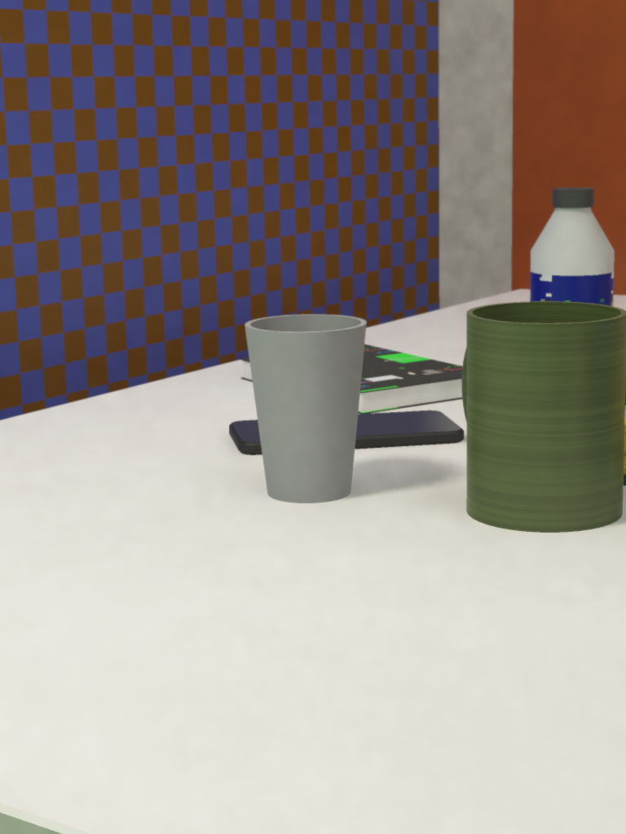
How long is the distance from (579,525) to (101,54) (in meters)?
0.699

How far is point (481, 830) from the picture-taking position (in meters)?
0.478

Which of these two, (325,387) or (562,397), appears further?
(325,387)

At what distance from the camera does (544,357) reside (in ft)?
2.538

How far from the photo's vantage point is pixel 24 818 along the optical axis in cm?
49.5

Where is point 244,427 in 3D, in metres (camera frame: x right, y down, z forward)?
(-0.044, 0.007, 1.011)

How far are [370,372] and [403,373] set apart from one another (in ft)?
0.083

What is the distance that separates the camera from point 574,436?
782 millimetres

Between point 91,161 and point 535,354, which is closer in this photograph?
point 535,354

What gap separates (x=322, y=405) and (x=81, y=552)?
156 mm

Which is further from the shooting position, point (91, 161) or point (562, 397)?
point (91, 161)

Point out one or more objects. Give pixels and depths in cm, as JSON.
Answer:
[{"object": "cup", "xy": [307, 402], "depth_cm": 83.9}]

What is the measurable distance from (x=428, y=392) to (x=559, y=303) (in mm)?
279

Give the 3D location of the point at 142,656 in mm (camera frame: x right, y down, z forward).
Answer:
(-69, 97, 630)

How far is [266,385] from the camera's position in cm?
84.5

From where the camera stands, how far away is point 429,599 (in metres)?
0.693

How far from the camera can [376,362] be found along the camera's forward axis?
119.4 centimetres

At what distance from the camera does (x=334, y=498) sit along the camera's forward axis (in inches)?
33.89
